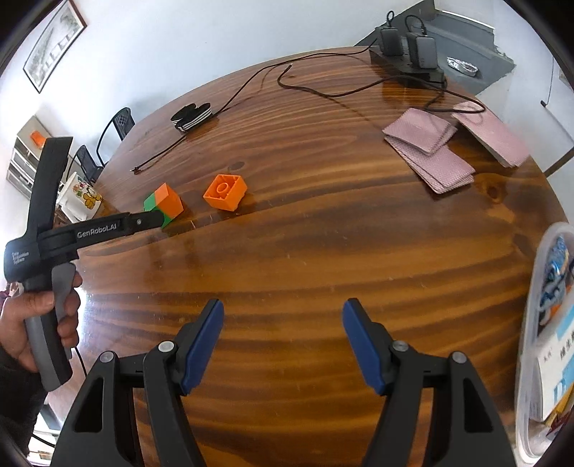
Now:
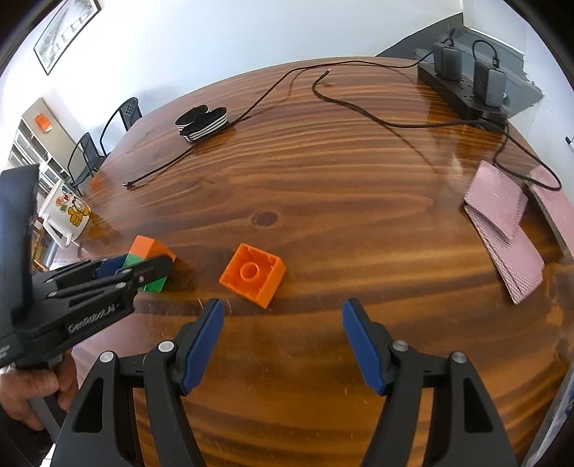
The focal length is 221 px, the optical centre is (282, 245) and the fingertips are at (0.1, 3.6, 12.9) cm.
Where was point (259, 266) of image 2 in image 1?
[228, 183]
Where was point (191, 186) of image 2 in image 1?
[184, 159]
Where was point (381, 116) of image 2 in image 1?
[328, 92]
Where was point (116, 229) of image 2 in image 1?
[126, 203]
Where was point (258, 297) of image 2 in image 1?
[226, 197]
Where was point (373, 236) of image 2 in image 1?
[307, 162]
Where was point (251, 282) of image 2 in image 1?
[222, 192]
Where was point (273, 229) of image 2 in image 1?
[241, 170]
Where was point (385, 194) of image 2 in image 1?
[321, 137]
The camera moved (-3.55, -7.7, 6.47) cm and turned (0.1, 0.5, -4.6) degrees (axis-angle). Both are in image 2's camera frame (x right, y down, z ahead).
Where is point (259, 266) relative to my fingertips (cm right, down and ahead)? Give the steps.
In image 1: (228, 183)
Lens distortion: small
With the camera's turn undone = (228, 183) rotated by (-0.1, -0.5, 4.6) degrees = (231, 179)
Disparity in y = 179 - 266 = -87 px
Pixels from centre = 179 - 245 = -66 px
Depth = (focal length * move down - pixels from centre * move ahead) / disparity = (221 * (-7.7) - (-66) * 6.47) / (-87) = (-1701.7 - (-427.02)) / (-87) = -1274.68 / (-87) = 14.7 cm
Right of the camera = (x - centre x) * depth / focal length = (259 - 282) * 14.7 / 221 = -1.5 cm
Down from the camera = (y - centre y) * depth / focal length = (266 - 245) * 14.7 / 221 = 1.4 cm
Offset = (right, down, depth) - fingertips = (-1.5, 1.4, 14.7) - (0.1, 3.6, 12.9) = (-1.6, -2.2, 1.8) cm
Between the fingers? no
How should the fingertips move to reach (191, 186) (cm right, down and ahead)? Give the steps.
In image 1: (184, 159)
Lens distortion: too large to triangulate
Estimated depth ≈ 23.7 cm
Right of the camera ≈ -10.8 cm
Down from the camera ≈ -7.0 cm
Offset = (right, down, depth) - fingertips = (-10.8, -7.0, 23.7) - (0.1, 3.6, 12.9) = (-10.9, -10.6, 10.8) cm
Between the fingers? no
